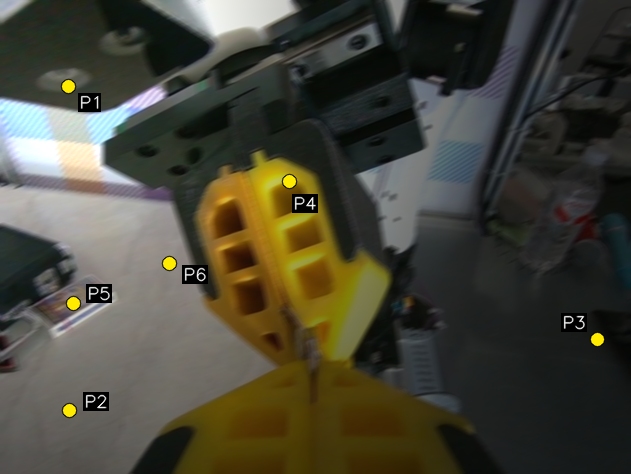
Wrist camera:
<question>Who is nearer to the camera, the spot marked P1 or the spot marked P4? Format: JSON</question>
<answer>{"answer": "spot marked P1"}</answer>
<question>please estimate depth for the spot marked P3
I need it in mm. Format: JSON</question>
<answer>{"answer_mm": 587}</answer>
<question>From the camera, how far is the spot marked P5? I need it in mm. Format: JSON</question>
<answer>{"answer_mm": 534}</answer>
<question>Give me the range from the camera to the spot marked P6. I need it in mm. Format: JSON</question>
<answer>{"answer_mm": 644}</answer>
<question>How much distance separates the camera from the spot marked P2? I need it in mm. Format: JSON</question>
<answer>{"answer_mm": 434}</answer>
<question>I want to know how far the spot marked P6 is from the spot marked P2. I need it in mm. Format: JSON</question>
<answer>{"answer_mm": 263}</answer>
